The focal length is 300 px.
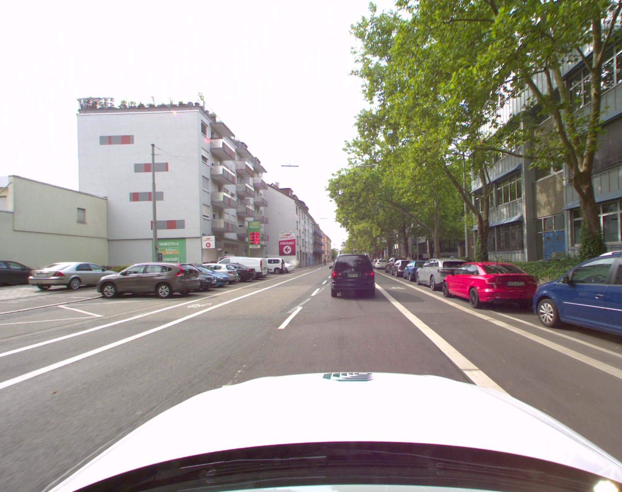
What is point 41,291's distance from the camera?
16694 mm

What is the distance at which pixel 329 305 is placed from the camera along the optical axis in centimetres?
978

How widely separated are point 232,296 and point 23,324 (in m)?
6.38

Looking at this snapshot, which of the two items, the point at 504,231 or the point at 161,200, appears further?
the point at 161,200

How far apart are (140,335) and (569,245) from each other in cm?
2108

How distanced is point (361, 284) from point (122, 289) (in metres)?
11.2

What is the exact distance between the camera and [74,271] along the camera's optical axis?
58.1 feet

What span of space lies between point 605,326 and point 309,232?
7233 centimetres

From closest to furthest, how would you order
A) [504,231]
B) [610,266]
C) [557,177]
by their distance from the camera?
[610,266], [557,177], [504,231]

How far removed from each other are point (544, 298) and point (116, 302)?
15222 mm

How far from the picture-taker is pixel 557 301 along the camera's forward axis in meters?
5.80

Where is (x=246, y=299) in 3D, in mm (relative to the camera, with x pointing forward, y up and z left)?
(12190, -2100, 2470)

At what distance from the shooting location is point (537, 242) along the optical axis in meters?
20.0

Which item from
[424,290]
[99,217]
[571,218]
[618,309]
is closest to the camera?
[618,309]

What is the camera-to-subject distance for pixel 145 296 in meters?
15.1

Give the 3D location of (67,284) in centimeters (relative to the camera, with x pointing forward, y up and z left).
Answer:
(1730, -206, 1259)

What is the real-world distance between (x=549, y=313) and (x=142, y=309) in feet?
40.3

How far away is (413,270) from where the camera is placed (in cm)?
1890

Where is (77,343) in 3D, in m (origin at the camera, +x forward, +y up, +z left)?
(6.53, -1.94, 4.60)

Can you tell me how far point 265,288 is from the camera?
1723 centimetres

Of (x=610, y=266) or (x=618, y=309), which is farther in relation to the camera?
(x=610, y=266)

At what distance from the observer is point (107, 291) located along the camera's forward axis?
49.0 feet
